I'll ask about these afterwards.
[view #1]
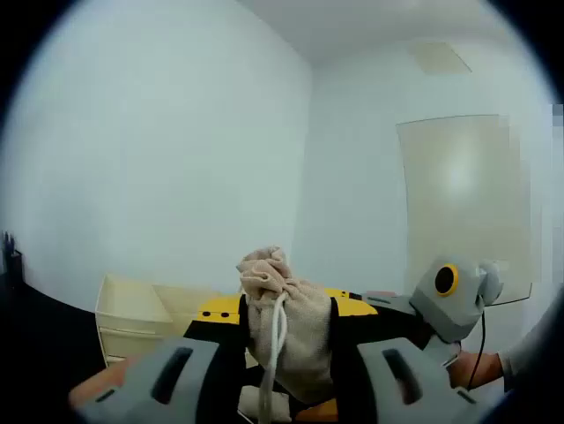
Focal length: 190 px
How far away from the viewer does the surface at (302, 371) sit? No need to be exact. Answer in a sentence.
The distance between the camera and the surface at (302, 371) comes out to 71 millimeters.
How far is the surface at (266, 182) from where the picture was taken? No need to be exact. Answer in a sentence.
The surface at (266, 182) appears at a camera distance of 802 millimeters.
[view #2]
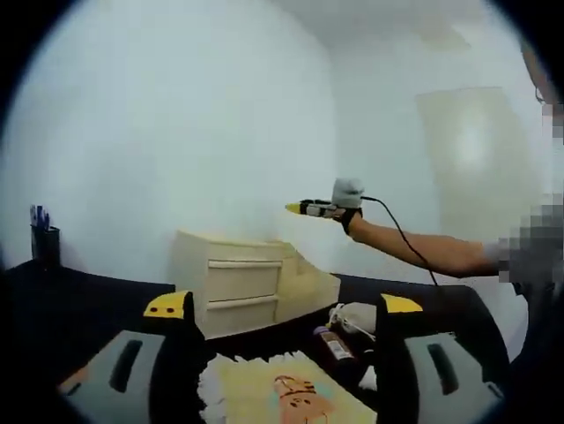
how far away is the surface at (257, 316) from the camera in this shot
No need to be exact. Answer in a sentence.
The distance between the camera and the surface at (257, 316) comes out to 267 millimeters.
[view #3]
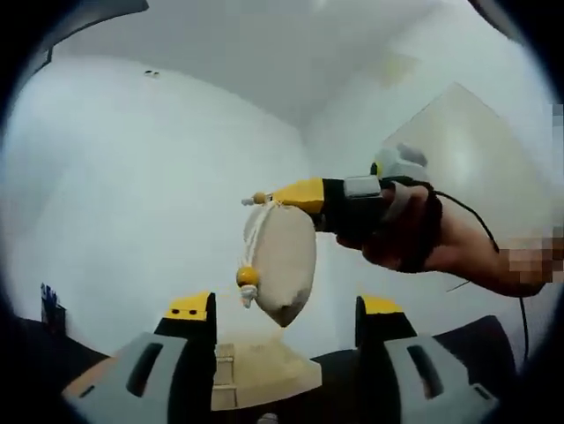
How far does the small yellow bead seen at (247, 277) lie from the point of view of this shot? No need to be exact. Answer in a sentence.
The small yellow bead seen at (247, 277) lies at roughly 104 millimeters from the camera.
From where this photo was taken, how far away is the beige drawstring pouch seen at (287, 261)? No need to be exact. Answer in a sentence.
The photo places the beige drawstring pouch seen at (287, 261) at a depth of 121 millimeters.
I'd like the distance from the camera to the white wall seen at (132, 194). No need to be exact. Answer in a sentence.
From the viewpoint of this photo, the white wall seen at (132, 194) is 501 millimeters away.
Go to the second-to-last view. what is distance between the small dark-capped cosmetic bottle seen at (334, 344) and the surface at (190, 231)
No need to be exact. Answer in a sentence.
The small dark-capped cosmetic bottle seen at (334, 344) and the surface at (190, 231) are 436 millimeters apart.
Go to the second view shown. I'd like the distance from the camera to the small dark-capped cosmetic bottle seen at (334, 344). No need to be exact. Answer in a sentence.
The camera sees the small dark-capped cosmetic bottle seen at (334, 344) at a depth of 178 millimeters.
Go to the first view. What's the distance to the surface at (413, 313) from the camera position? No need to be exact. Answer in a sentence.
The z-distance from the camera to the surface at (413, 313) is 108 millimeters.
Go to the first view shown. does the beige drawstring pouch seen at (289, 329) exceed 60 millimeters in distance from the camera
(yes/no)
yes
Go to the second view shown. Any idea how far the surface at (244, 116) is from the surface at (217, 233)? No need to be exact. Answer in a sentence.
The Euclidean distance from the surface at (244, 116) to the surface at (217, 233) measures 410 millimeters.
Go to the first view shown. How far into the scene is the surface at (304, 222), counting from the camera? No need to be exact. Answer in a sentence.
The distance from the camera to the surface at (304, 222) is 884 millimeters.
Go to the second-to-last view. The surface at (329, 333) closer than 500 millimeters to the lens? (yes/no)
yes
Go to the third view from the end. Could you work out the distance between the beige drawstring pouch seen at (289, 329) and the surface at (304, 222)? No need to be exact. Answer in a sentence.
Measured in 3D, the distance from the beige drawstring pouch seen at (289, 329) to the surface at (304, 222) is 808 millimeters.
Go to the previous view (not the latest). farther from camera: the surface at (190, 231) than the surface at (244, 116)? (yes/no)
no
